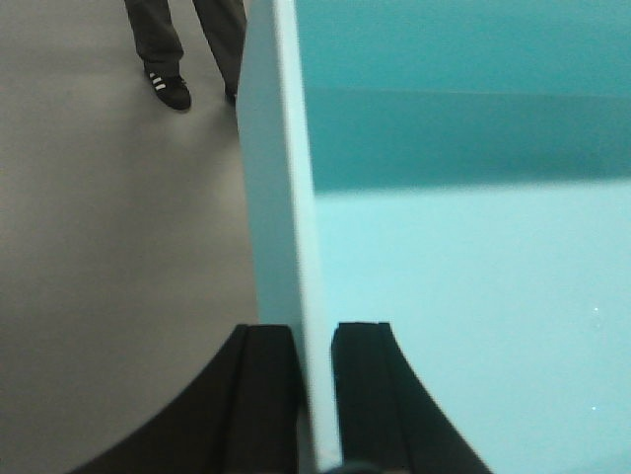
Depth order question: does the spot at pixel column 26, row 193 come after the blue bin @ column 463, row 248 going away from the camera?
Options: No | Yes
Yes
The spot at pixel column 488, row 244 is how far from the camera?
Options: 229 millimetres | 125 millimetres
229 millimetres
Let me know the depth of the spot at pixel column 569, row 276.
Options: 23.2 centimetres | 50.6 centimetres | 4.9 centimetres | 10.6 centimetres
23.2 centimetres
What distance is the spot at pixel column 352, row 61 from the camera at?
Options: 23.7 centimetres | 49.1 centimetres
23.7 centimetres
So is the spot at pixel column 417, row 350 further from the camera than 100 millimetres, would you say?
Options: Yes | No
Yes
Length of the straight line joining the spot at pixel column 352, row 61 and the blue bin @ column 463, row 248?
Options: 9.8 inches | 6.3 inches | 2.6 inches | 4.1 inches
4.1 inches
